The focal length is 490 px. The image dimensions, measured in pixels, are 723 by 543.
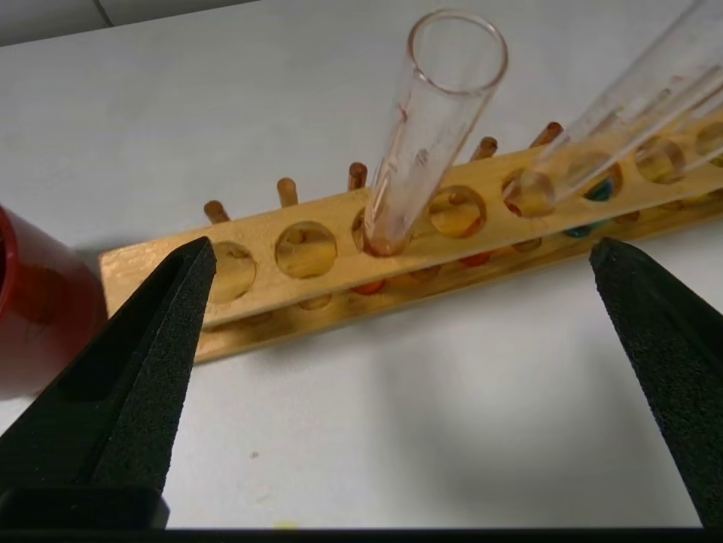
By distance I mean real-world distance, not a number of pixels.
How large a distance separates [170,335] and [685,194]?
0.649ft

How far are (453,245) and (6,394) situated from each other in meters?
0.196

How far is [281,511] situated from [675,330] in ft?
0.657

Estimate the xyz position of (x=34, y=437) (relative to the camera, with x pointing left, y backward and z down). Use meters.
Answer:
(0.046, -0.068, 0.023)

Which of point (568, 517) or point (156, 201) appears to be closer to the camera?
point (568, 517)

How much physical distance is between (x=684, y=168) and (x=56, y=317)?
25.9 cm

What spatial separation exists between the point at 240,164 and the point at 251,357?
0.109 metres

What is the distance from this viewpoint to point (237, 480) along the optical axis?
233 millimetres

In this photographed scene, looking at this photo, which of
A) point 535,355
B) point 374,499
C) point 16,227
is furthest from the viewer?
point 535,355

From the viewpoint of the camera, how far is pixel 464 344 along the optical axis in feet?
0.838

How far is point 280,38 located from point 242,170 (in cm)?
9.3

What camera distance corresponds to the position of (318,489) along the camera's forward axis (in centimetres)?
23.3

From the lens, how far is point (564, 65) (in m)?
0.305

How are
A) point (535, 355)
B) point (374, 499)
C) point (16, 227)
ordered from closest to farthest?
point (16, 227)
point (374, 499)
point (535, 355)

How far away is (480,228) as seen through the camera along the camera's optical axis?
18.0 cm

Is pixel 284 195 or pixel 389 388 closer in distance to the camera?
pixel 284 195

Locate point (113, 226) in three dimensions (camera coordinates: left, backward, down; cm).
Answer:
(13.5, -26.4, -2.4)

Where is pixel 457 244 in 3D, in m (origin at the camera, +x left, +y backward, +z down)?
(-0.035, -0.178, -0.010)

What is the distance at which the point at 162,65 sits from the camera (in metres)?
0.292

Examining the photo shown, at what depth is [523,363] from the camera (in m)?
0.254

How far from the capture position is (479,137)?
288mm

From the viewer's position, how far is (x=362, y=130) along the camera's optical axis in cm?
28.6

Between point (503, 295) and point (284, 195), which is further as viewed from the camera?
point (503, 295)
